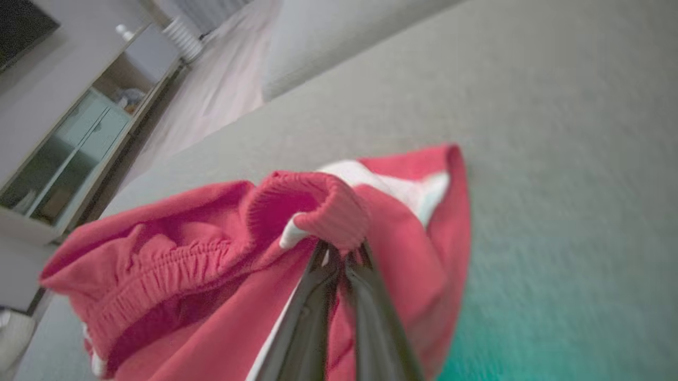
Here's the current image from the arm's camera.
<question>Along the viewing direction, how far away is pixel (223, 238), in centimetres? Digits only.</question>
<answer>15.2</answer>
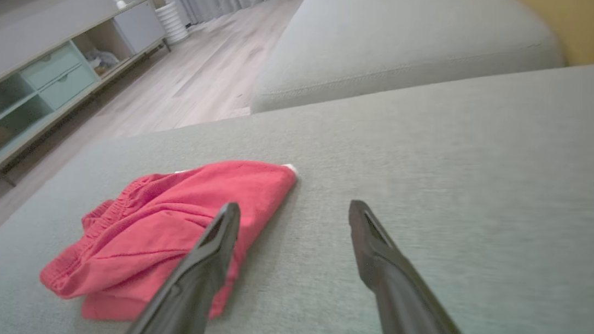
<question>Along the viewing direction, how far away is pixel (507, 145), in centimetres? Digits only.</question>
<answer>21.7</answer>
